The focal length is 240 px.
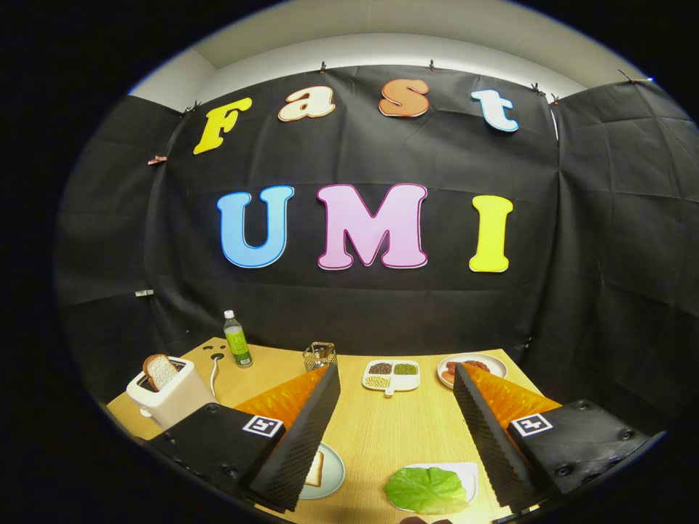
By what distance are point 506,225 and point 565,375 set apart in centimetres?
74.1

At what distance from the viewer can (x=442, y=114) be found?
691 mm

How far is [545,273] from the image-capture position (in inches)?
27.43

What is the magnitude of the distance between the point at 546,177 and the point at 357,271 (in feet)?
2.844

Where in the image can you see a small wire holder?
(320, 355)

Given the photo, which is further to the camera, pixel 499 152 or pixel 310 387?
pixel 499 152

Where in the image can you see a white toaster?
(166, 399)

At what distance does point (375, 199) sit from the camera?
0.758 meters

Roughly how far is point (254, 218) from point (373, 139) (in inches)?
20.94

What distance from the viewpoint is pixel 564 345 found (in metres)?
0.574

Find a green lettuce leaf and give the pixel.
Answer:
(426, 489)

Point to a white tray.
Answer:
(467, 474)

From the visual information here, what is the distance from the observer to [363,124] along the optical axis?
73.7 cm

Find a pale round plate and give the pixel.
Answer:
[332,473]

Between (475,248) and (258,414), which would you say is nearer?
(258,414)

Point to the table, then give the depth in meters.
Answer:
(388, 429), 0.376 meters

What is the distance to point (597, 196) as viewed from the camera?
0.477 metres

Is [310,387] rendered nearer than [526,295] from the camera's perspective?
Yes

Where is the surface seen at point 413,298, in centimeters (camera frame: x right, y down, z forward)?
(21.4, 13.9, 77.2)

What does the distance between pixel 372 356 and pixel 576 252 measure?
35.85 inches

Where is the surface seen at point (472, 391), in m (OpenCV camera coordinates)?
(0.058, 0.076, 0.091)

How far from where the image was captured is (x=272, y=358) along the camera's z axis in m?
0.743

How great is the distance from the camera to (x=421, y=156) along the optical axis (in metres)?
0.721
